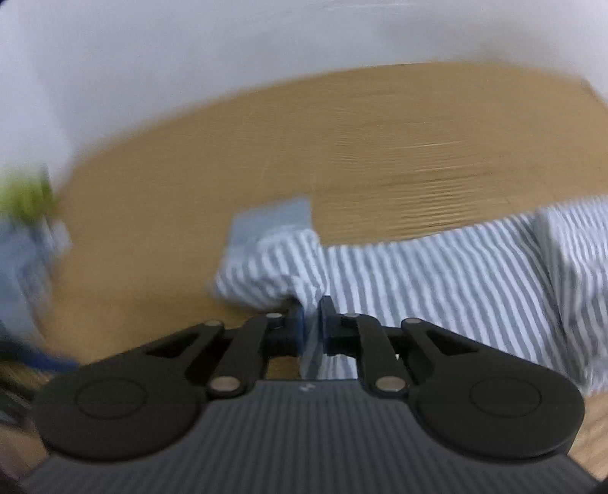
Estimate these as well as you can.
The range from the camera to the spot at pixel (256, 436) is 1.8 inches.
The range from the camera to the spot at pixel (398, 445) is 1.7 inches.
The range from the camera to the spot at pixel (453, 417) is 1.8 inches.
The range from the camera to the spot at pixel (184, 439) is 1.7 inches.
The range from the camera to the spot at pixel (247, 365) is 2.7 inches.
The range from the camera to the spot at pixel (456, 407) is 1.9 inches.
